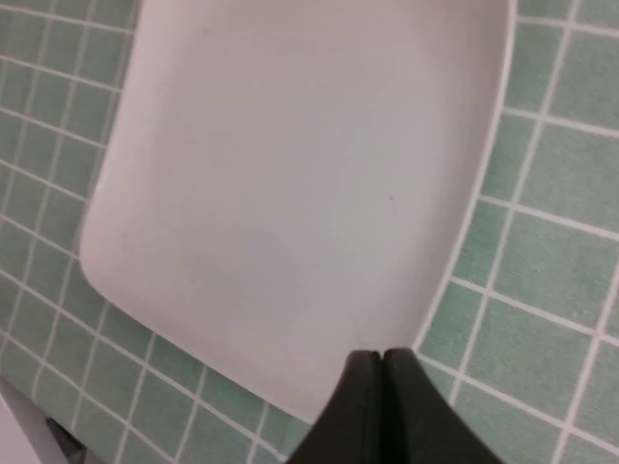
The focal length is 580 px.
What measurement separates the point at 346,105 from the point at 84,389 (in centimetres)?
27.2

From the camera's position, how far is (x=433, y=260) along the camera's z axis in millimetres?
269

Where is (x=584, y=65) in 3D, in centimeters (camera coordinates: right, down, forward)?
(12.0, -7.3, 24.9)

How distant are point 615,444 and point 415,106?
0.175 metres

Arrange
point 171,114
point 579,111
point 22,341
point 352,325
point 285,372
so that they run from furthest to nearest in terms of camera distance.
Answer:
point 22,341
point 171,114
point 285,372
point 352,325
point 579,111

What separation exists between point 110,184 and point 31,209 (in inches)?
4.87

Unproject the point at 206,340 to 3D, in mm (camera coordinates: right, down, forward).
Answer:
(-61, 65, 353)

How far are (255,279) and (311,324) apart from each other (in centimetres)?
4.6

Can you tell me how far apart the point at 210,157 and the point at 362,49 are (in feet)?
0.381

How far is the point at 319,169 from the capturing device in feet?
1.047

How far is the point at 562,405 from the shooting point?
23.8 cm

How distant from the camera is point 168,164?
38.5 centimetres

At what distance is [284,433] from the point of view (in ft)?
1.045

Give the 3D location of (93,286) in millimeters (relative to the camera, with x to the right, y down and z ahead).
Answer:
(-139, 35, 392)

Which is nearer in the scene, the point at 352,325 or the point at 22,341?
the point at 352,325

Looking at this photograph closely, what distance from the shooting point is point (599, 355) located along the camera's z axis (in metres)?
0.232

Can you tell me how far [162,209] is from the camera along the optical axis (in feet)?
1.264

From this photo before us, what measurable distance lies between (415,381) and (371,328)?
0.642ft

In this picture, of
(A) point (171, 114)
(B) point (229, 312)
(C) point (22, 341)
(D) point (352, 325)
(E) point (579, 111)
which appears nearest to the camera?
(E) point (579, 111)

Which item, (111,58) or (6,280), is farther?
(6,280)

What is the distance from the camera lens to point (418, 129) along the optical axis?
0.938ft

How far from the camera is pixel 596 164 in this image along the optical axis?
241 millimetres

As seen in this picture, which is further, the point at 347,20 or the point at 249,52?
the point at 249,52
